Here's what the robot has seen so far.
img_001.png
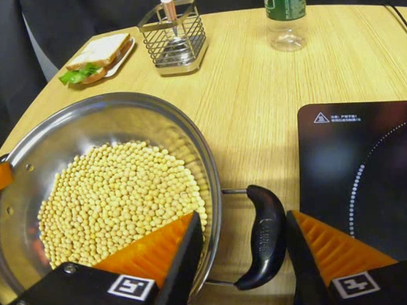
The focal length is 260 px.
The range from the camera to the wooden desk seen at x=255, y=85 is 32.5 cm.
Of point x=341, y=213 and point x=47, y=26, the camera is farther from point x=47, y=26.
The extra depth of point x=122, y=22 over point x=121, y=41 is 15.8 cm.
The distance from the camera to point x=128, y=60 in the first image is 48.3 cm.
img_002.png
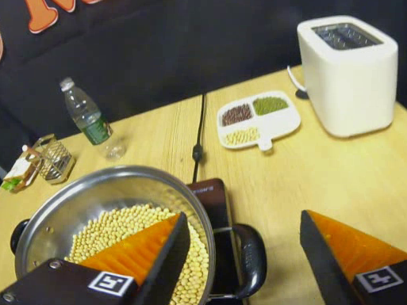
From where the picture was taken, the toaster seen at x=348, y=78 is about 26.7 cm away.
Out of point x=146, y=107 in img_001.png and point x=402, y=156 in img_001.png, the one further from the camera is point x=146, y=107 in img_001.png.
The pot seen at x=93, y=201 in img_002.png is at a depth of 34.3 cm.
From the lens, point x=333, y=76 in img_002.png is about 27.7 cm away.
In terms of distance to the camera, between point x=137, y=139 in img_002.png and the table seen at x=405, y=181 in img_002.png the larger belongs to point x=137, y=139 in img_002.png.
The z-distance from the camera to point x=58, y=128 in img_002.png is 80.0 cm.
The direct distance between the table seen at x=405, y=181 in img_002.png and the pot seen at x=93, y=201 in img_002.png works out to 42.8 cm.
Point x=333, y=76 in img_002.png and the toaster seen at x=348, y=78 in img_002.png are 2.0 cm apart.
